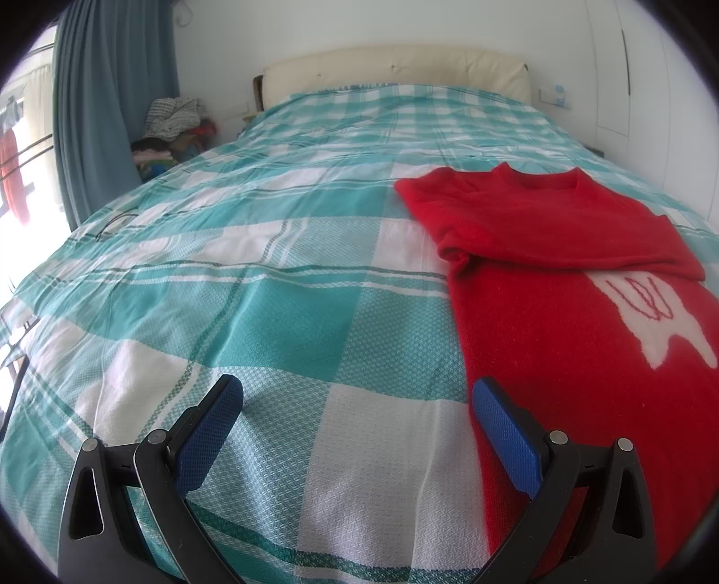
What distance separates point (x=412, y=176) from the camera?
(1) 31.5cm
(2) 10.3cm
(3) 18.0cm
(1)
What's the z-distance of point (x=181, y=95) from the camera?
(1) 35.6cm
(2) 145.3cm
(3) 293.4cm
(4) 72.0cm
(2)
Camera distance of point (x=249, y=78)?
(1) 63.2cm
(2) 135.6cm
(2)
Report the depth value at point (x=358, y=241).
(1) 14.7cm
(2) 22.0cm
(2)
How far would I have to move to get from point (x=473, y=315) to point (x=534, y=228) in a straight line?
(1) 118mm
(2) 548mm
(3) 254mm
(1)
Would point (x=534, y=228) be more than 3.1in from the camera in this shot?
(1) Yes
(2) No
(1)
